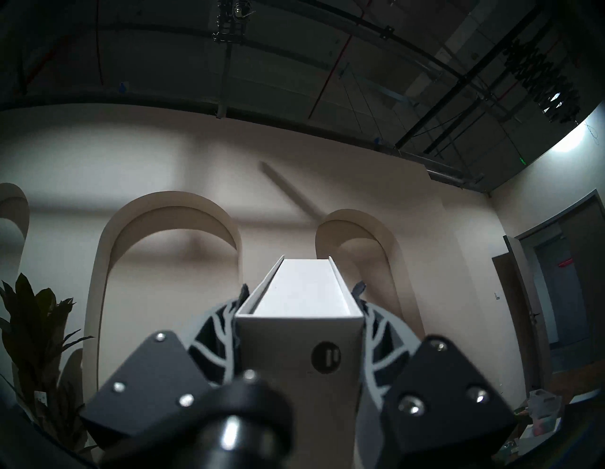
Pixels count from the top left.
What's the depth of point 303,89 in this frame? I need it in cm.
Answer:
349.4 centimeters
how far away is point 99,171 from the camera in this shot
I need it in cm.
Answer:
126.2 centimeters
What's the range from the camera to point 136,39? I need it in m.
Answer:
2.333 meters
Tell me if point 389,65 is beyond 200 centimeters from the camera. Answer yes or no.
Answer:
yes
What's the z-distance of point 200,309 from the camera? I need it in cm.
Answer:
133.1 centimeters
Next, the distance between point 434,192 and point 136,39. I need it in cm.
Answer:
424.4 centimeters
